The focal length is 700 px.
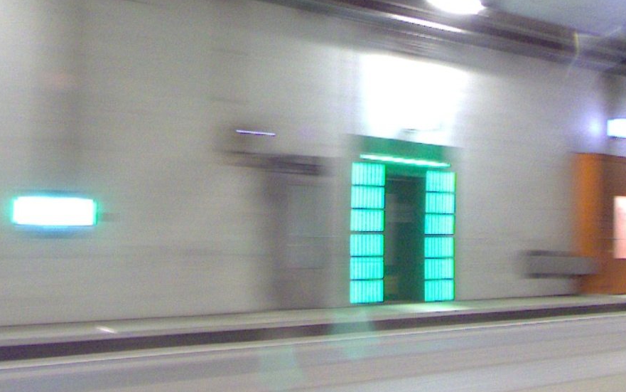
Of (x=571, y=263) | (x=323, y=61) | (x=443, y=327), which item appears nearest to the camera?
(x=443, y=327)

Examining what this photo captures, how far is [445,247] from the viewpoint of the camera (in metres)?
12.4

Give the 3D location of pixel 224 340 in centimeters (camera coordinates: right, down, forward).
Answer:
(-105, 165, 820)

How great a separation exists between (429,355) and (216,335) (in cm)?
243

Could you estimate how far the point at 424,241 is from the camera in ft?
39.8

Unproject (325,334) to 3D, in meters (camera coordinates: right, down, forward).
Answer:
(0.14, 1.71, 9.00)

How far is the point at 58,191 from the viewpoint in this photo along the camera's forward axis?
8291 millimetres

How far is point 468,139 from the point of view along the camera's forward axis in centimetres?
1289

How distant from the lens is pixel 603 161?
14.6 metres

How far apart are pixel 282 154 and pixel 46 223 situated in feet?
11.6

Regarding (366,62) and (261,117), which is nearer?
(261,117)

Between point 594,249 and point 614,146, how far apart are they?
252 cm

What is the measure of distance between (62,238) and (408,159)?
5.95m

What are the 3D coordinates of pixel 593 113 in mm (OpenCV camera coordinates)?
(5661, -1611, 15145)

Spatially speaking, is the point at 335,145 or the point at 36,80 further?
the point at 335,145

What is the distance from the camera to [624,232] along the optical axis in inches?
605

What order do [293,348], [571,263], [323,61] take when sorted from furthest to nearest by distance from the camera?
[571,263], [323,61], [293,348]

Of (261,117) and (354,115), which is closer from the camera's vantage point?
(261,117)

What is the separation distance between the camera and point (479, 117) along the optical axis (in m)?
13.1

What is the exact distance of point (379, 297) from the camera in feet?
39.7

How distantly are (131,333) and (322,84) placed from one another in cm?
497

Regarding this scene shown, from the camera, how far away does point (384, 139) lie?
11662 mm

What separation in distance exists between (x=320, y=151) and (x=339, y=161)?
392mm
